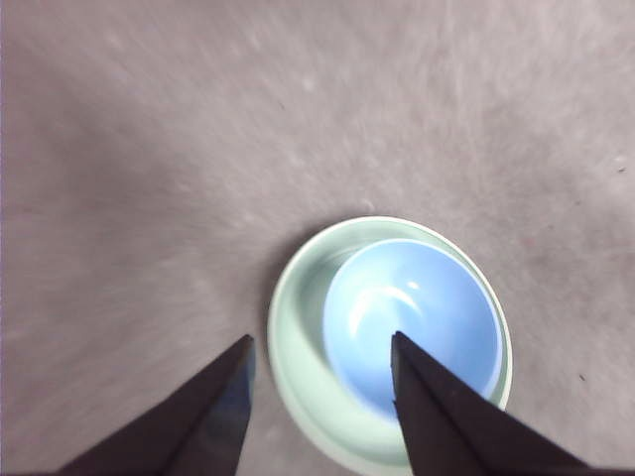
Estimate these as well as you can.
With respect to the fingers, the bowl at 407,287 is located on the right.
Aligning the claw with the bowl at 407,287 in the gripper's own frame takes 2.7 inches to the right and 4.1 inches down.
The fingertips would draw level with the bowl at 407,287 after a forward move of 9.5 inches.
